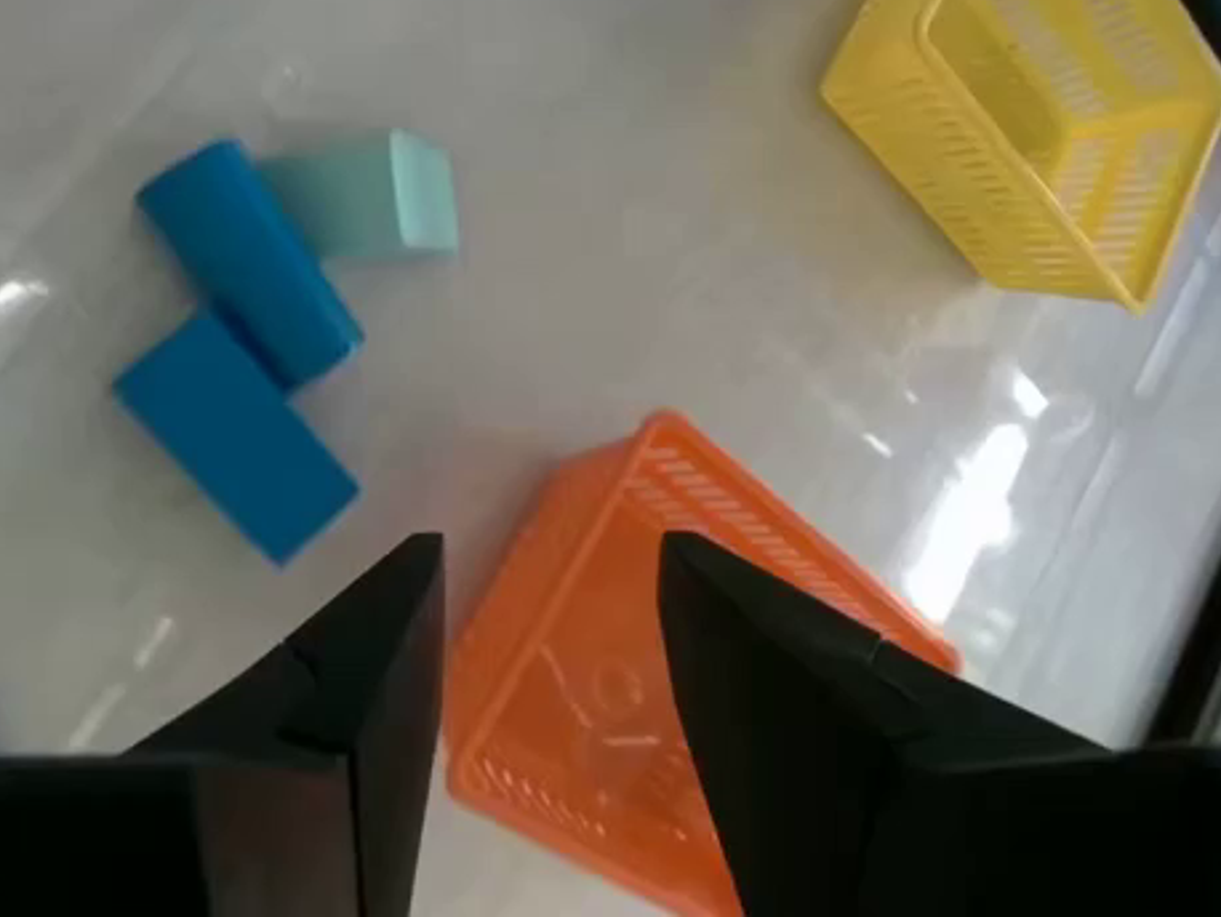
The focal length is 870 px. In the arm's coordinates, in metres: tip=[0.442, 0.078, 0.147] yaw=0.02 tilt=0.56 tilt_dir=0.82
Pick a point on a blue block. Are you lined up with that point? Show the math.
Blue block: at (195, 387)
Where the gripper would land: (339, 516)
Offset right in the image ≈ -0.035 m
Offset up in the image ≈ 0.032 m
Image right, in the arm's axes = (cos(yaw), sin(yaw)) = (cos(0.02), sin(0.02)) = (1.000, 0.020)
Image up, in the arm's axes = (-sin(yaw), cos(yaw)) = (-0.020, 1.000)
Move = offset right × image right + offset up × image up = -0.035 × (1.000, 0.020) + 0.032 × (-0.020, 1.000) = (-0.036, 0.031) m
Target = tip + move = (0.442, 0.078) + (-0.036, 0.031) = (0.406, 0.109) m
Length of the move = √((-0.036)² + 0.031²) = 0.048 m
Lined up (within 0.02 m)? 0.048 ≥ 0.02, so no
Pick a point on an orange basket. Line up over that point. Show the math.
Orange basket: at (569, 758)
Where the gripper would land: (339, 516)
Offset right in the image ≈ 0.083 m
Offset up in the image ≈ -0.082 m
Image right, in the arm's axes = (cos(yaw), sin(yaw)) = (cos(0.02), sin(0.02)) = (1.000, 0.020)
Image up, in the arm's axes = (-sin(yaw), cos(yaw)) = (-0.020, 1.000)
Move = offset right × image right + offset up × image up = 0.083 × (1.000, 0.020) + (-0.082) × (-0.020, 1.000) = (0.085, -0.080) m
Target = tip + move = (0.442, 0.078) + (0.085, -0.080) = (0.527, -0.002) m
Length of the move = √(0.085² + (-0.080)²) = 0.117 m
Already lined up (within 0.02 m)? 0.117 ≥ 0.02, so no
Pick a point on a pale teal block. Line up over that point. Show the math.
Pale teal block: at (363, 187)
Where the gripper would land: (339, 516)
Offset right in the image ≈ 0.005 m
Offset up in the image ≈ 0.084 m
Image right, in the arm's axes = (cos(yaw), sin(yaw)) = (cos(0.02), sin(0.02)) = (1.000, 0.020)
Image up, in the arm's axes = (-sin(yaw), cos(yaw)) = (-0.020, 1.000)
Move = offset right × image right + offset up × image up = 0.005 × (1.000, 0.020) + 0.084 × (-0.020, 1.000) = (0.003, 0.084) m
Target = tip + move = (0.442, 0.078) + (0.003, 0.084) = (0.445, 0.162) m
Length of the move = √(0.003² + 0.084²) = 0.084 m
Already lined up (within 0.02 m)? 0.084 ≥ 0.02, so no
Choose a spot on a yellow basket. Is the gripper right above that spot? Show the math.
Yellow basket: at (1025, 81)
Where the gripper would land: (339, 516)
Offset right in the image ≈ 0.295 m
Offset up in the image ≈ 0.174 m
Image right, in the arm's axes = (cos(yaw), sin(yaw)) = (cos(0.02), sin(0.02)) = (1.000, 0.020)
Image up, in the arm's axes = (-sin(yaw), cos(yaw)) = (-0.020, 1.000)
Move = offset right × image right + offset up × image up = 0.295 × (1.000, 0.020) + 0.174 × (-0.020, 1.000) = (0.292, 0.180) m
Target = tip + move = (0.442, 0.078) + (0.292, 0.180) = (0.734, 0.258) m
Length of the move = √(0.292² + 0.180²) = 0.343 m
Lined up (within 0.02 m)? 0.343 ≥ 0.02, so no
